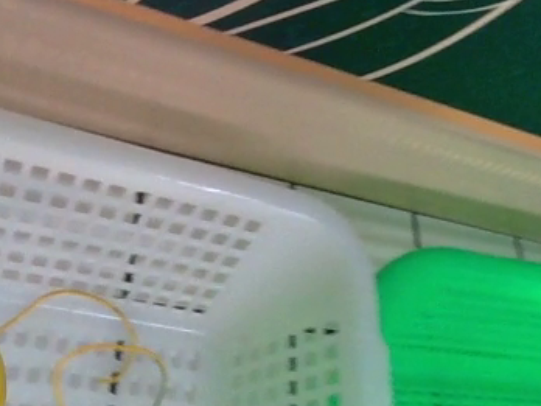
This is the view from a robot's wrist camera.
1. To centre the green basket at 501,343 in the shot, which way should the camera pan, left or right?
right
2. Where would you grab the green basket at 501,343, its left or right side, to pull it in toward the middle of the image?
left
